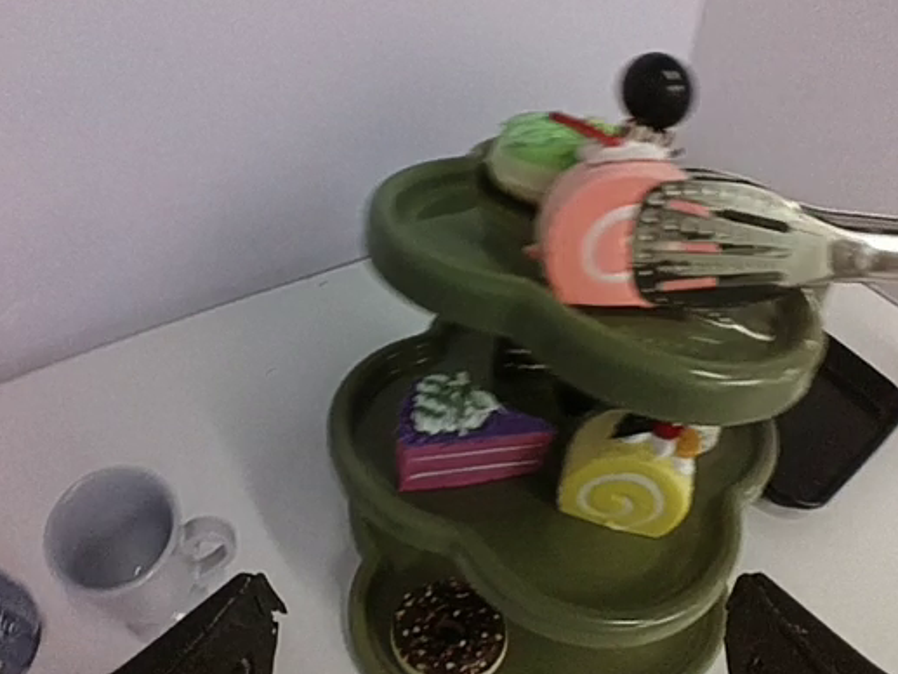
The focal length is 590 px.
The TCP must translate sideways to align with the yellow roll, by 47 mm to the right.
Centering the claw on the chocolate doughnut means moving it 33 mm to the left and 206 mm down.
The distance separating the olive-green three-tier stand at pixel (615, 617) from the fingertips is 140 mm.
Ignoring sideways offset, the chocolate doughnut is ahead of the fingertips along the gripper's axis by 133 mm.
